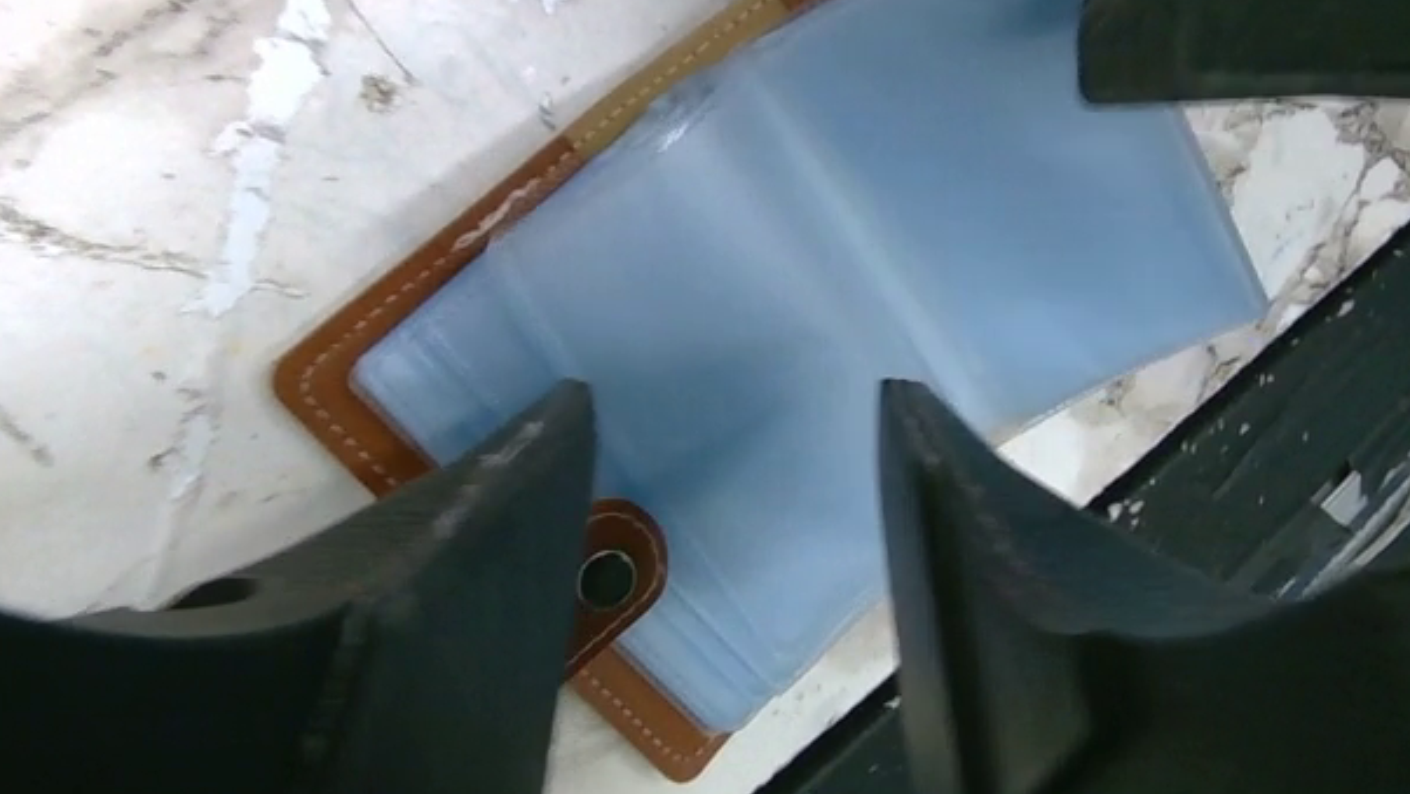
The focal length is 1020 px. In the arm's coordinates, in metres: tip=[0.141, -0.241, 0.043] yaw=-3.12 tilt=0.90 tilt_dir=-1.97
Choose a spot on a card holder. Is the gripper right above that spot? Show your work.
Card holder: pixel (493, 380)
Going straight down, the gripper lands at: (698, 385)
Error right in the image ≈ -0.031 m
Error up in the image ≈ 0.003 m
Image right, in the arm's axes = (cos(yaw), sin(yaw)) = (cos(-3.12), sin(-3.12)) = (-1.000, -0.022)
Image up, in the arm's axes = (-sin(yaw), cos(yaw)) = (0.022, -1.000)
Move = error right × image right + error up × image up = -0.031 × (-1.000, -0.022) + 0.003 × (0.022, -1.000) = (0.031, -0.002) m
Target = tip + move = (0.141, -0.241) + (0.031, -0.002) = (0.172, -0.243) m
Distance to move = √(0.031² + (-0.002)²) = 0.031 m
Lined up (within 0.02 m)? 0.031 ≥ 0.02, so no
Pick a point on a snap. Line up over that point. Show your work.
Snap: pixel (610, 579)
Going straight down, the gripper lands at: (698, 385)
Error right in the image ≈ -0.015 m
Error up in the image ≈ -0.030 m
Image right, in the arm's axes = (cos(yaw), sin(yaw)) = (cos(-3.12), sin(-3.12)) = (-1.000, -0.022)
Image up, in the arm's axes = (-sin(yaw), cos(yaw)) = (0.022, -1.000)
Move = error right × image right + error up × image up = -0.015 × (-1.000, -0.022) + (-0.030) × (0.022, -1.000) = (0.014, 0.030) m
Target = tip + move = (0.141, -0.241) + (0.014, 0.030) = (0.155, -0.211) m
Distance to move = √(0.014² + 0.030²) = 0.033 m
Lined up to begin with (within 0.02 m)? 0.033 ≥ 0.02, so no
